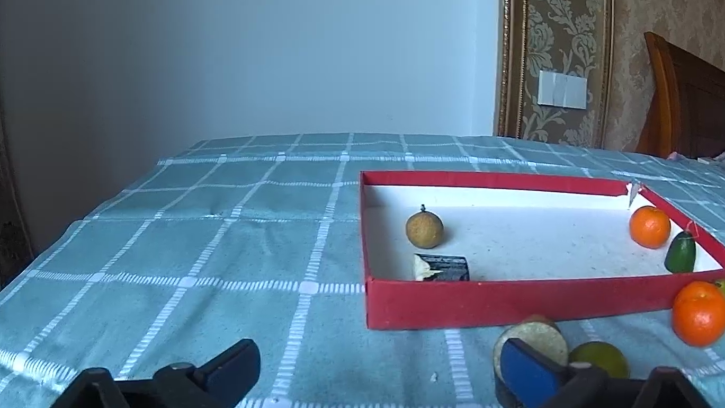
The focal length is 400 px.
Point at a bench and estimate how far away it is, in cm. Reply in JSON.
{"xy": [181, 251], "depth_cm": 29.9}
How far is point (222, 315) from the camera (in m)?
0.230
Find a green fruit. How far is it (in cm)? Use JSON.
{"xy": [680, 254], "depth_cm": 26.8}
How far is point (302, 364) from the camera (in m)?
0.198
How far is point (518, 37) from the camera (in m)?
0.806
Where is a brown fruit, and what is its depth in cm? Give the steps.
Location: (424, 228)
Edges: (411, 215), (438, 245)
Size in pixels = √((438 - 411)² + (245 - 215)²) = 40 px
True size ≈ 3.0 cm
Distance = focal length · true size / size in pixels = 400 · 3.0 / 40 = 30.0 cm
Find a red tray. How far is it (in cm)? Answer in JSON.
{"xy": [499, 302], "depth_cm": 21.2}
